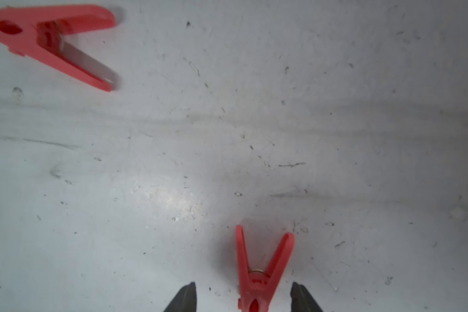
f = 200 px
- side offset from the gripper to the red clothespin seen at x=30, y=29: 9.7 centimetres left
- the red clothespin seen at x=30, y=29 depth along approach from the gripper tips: 4.5 centimetres
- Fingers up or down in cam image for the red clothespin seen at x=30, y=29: Up
